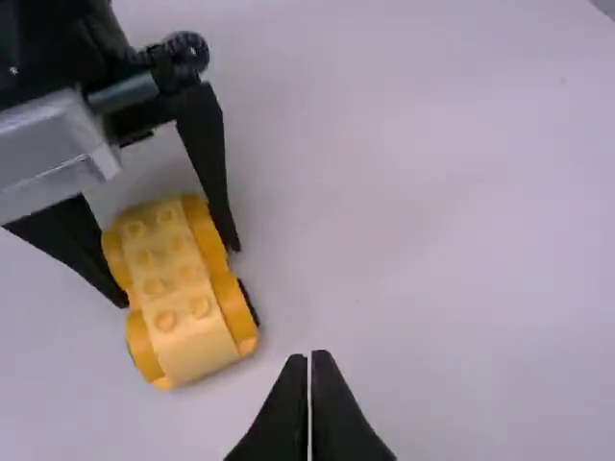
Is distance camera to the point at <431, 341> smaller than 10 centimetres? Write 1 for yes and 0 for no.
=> 0
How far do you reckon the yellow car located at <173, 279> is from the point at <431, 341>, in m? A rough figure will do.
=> 0.13
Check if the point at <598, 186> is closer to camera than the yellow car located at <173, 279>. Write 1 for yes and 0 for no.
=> 0
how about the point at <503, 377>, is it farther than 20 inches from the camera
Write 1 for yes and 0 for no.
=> 0
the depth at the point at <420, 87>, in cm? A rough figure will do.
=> 28
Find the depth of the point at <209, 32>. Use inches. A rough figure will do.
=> 12
